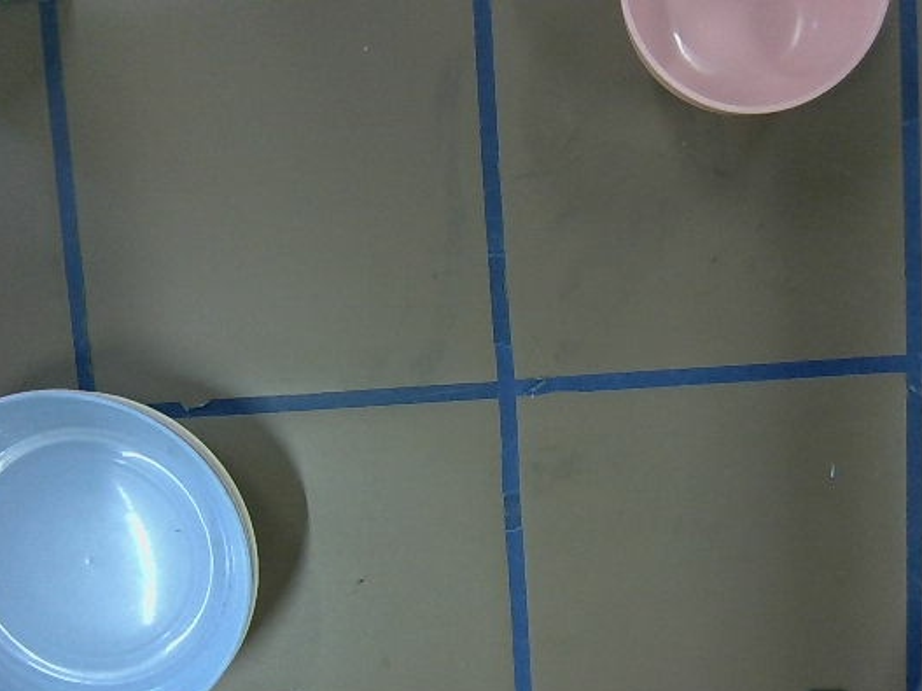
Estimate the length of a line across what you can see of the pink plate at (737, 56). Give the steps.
Actual span ≈ 11.3 cm
Edge pixels: (641, 56), (863, 56)
Apparent span = 863 - 641 = 222 px
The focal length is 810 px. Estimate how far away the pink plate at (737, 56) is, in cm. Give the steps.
Distance from the camera = focal length · actual span / apparent span = 810 · 11.3 / 222 = 41.2 cm
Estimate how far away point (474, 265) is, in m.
0.471
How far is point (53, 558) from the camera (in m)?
0.481
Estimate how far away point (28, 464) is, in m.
0.472
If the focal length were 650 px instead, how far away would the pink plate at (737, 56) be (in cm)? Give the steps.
Distance from the camera = focal length · actual span / apparent span = 650 · 11.3 / 222 = 33.1 cm
